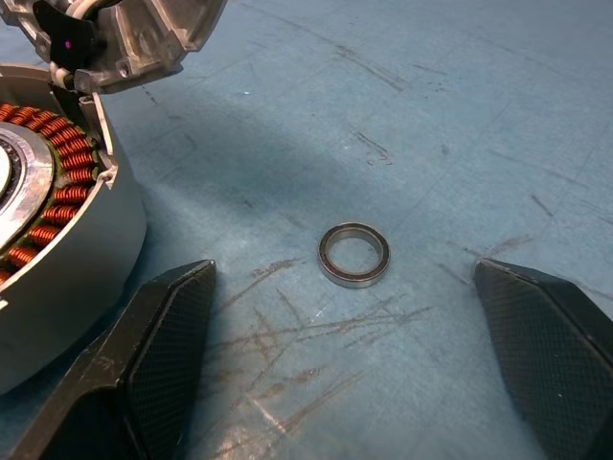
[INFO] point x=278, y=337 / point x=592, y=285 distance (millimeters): 92
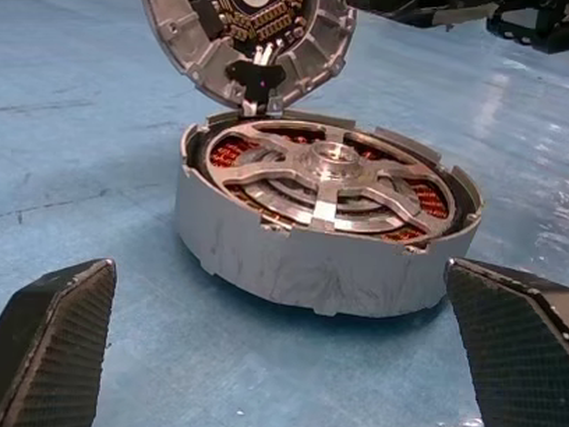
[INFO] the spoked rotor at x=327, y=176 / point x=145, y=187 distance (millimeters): 79
